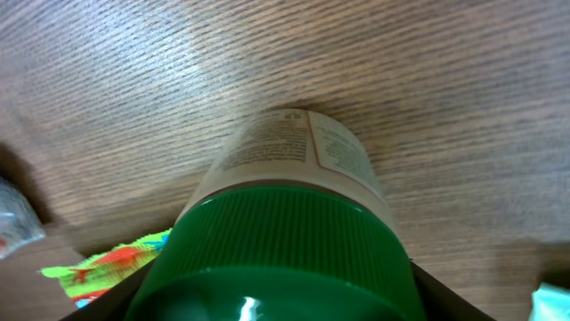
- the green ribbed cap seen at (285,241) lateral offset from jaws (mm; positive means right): 1
